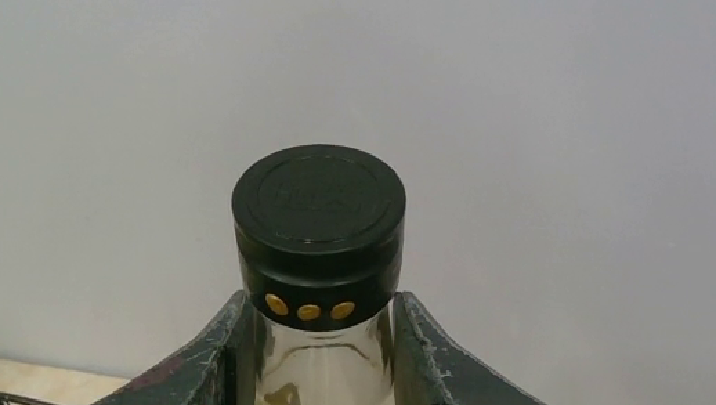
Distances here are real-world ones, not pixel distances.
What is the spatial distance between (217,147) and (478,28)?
17.5 centimetres

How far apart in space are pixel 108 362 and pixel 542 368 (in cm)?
38.8

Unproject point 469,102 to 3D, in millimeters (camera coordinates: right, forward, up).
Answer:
(62, 340, 56)

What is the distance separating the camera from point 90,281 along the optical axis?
1.570 feet

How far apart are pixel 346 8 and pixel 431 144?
0.310ft

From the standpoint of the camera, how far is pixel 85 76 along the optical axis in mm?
360

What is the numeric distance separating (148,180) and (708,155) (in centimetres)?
34.8

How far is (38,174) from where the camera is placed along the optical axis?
41.5 cm

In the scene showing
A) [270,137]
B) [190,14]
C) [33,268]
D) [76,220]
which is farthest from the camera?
[33,268]

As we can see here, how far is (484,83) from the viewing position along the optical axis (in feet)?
1.089

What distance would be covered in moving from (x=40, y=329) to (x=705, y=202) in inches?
21.09

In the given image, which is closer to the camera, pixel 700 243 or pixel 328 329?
pixel 328 329

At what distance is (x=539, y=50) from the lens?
12.47 inches

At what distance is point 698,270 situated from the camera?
0.392 metres

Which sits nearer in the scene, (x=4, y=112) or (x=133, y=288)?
(x=4, y=112)

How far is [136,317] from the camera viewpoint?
0.500 meters

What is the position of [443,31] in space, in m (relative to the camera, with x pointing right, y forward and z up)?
(0.044, 0.317, 0.090)

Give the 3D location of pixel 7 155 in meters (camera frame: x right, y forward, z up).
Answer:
(-0.243, 0.407, 0.033)

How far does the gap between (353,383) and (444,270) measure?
0.980ft

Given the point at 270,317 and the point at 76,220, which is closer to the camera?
the point at 270,317

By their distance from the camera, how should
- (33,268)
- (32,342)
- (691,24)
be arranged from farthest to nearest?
(32,342), (33,268), (691,24)

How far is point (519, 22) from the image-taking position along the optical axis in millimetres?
309

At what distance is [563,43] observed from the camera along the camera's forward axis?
0.313 m
